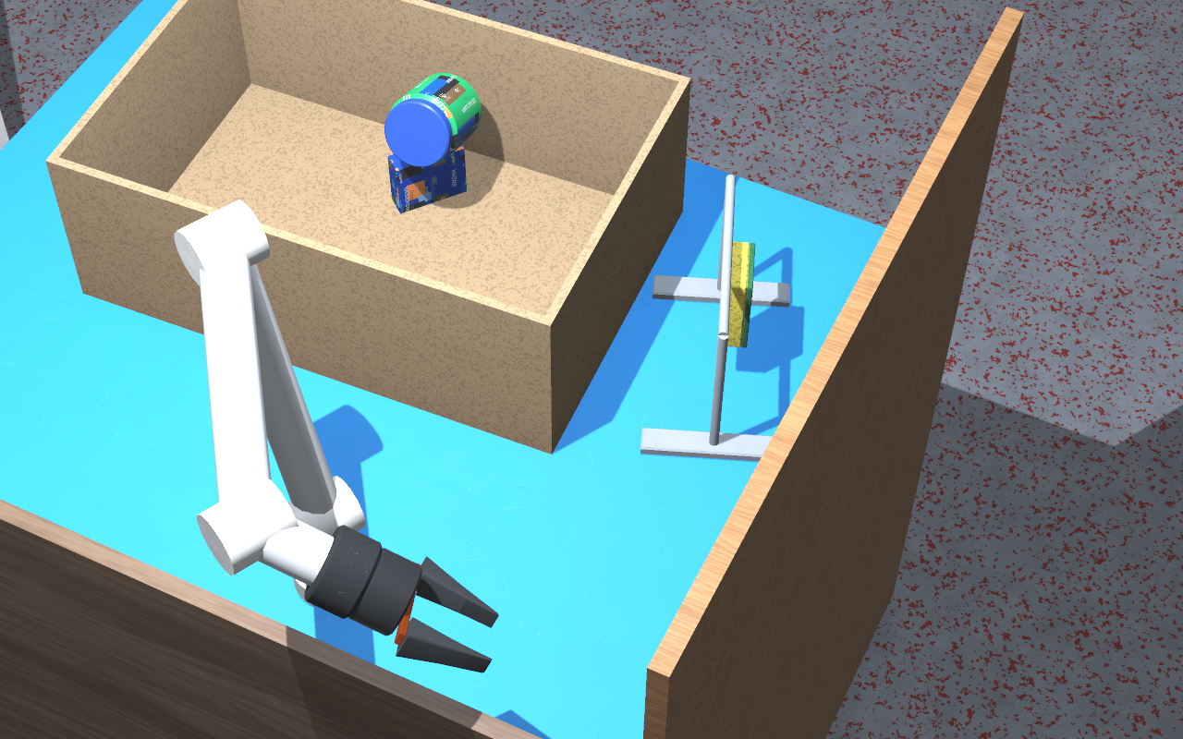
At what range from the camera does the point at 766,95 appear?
3.715 meters

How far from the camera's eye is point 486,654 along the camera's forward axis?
6.877 ft

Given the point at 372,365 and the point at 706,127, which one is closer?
the point at 372,365

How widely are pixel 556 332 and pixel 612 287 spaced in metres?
0.180

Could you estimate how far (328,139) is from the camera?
2.558m

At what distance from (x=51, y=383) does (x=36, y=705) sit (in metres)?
0.380

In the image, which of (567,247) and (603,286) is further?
(567,247)

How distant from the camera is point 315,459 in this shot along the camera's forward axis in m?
2.007

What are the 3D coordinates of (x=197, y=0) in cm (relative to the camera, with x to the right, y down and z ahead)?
(-46.6, -43.7, 241.7)

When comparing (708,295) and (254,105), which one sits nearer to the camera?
(708,295)

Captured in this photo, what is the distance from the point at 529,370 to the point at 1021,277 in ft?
4.973

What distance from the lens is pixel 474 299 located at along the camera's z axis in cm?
210.7

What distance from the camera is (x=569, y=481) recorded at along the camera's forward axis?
7.329 feet

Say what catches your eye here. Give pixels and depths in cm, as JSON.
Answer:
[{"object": "sponge", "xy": [740, 293], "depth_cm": 219.9}, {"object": "box", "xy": [426, 181], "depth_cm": 245.8}]

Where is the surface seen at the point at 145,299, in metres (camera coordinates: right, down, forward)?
(-0.514, -0.080, 2.355)

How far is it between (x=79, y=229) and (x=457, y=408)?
1.557 ft

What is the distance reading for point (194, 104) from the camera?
2493mm

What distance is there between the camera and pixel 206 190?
250.1 centimetres
